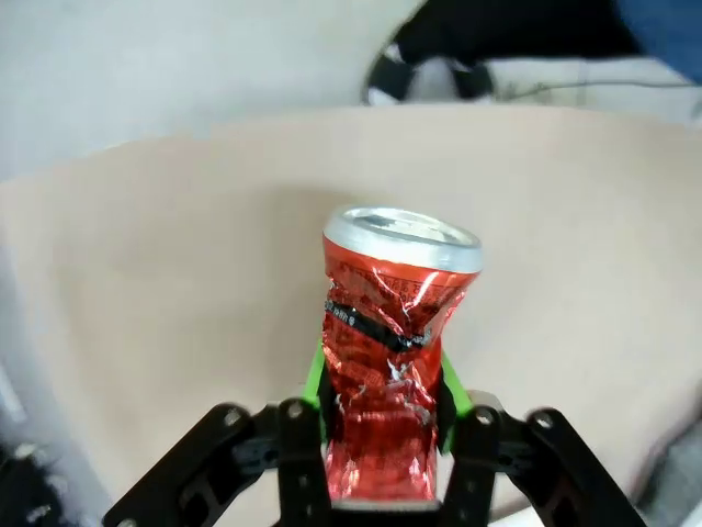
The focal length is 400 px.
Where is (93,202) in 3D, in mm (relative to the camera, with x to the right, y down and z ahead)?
(-117, -30, 154)

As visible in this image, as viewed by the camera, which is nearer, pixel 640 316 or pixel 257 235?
pixel 257 235

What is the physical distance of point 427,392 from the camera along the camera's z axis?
121 mm

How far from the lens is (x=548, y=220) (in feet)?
0.681

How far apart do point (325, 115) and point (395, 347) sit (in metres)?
0.106

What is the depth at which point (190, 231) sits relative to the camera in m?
0.168

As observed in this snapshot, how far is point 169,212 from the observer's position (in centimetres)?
16.3

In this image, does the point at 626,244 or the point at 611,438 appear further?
the point at 611,438

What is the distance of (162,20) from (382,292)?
2.649 ft

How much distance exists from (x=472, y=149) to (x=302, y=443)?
155mm

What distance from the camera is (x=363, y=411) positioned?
0.122 metres

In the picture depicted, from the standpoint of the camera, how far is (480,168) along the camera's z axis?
0.189 meters

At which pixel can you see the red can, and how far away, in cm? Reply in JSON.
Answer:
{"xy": [389, 368], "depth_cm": 11.9}

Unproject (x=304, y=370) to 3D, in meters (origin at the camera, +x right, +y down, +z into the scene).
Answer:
(-0.024, 0.052, 0.200)

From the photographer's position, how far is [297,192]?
174mm

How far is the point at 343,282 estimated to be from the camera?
12.0 centimetres

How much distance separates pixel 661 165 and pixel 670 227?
0.174 feet

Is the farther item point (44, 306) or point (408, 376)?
point (44, 306)
